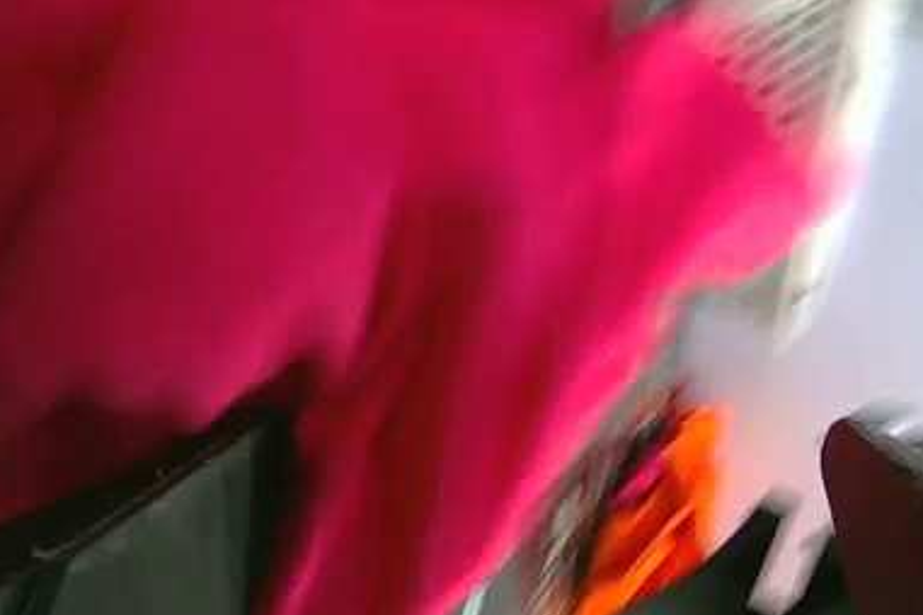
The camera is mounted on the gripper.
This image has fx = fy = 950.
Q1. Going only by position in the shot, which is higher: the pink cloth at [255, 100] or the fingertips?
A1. The pink cloth at [255, 100].

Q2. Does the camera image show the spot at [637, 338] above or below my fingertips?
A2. Above.

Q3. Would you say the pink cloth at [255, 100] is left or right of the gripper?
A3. Left.

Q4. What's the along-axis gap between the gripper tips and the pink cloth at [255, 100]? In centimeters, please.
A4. Approximately 2.7 cm.

